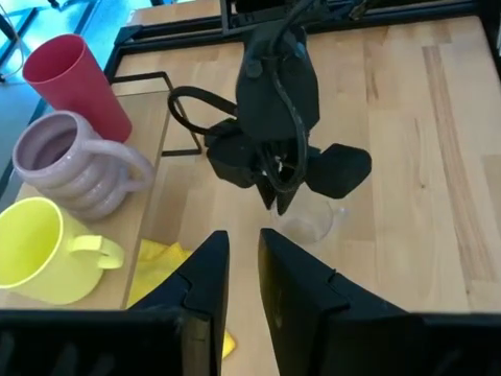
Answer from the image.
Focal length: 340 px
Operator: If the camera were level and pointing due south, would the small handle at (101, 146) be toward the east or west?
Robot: east
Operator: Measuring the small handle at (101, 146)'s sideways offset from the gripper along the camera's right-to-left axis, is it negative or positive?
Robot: positive
